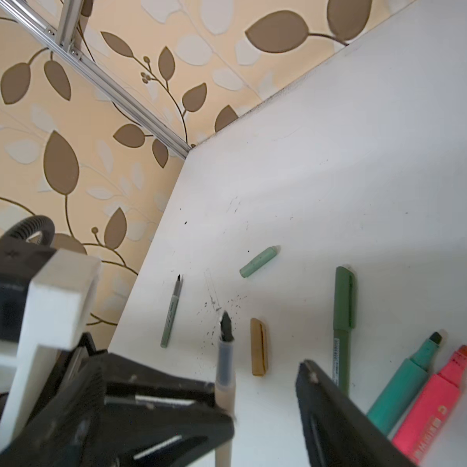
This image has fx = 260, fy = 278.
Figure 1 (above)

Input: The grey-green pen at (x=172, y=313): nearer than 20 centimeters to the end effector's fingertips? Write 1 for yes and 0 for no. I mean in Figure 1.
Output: 0
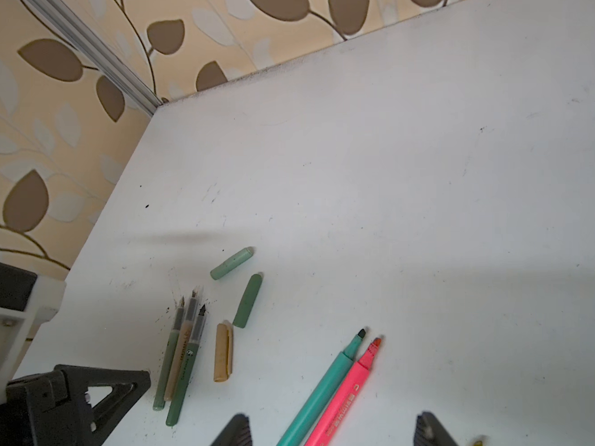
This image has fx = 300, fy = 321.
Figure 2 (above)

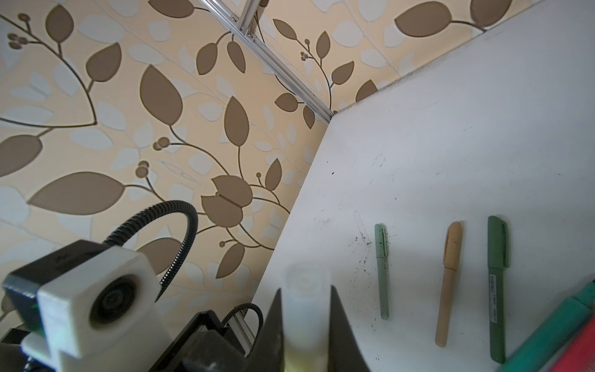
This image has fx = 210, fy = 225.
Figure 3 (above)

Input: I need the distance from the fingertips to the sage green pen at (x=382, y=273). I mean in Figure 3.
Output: About 27.1 centimeters
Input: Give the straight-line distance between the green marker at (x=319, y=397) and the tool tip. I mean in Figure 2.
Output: About 17.7 centimeters
